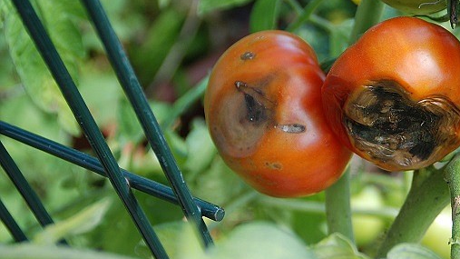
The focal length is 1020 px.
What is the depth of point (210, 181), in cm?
53.8
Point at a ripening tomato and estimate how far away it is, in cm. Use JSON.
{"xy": [272, 116], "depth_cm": 38.8}
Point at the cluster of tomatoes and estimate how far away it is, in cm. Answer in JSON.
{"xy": [338, 107], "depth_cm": 37.7}
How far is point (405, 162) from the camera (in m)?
0.375
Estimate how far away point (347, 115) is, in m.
0.374
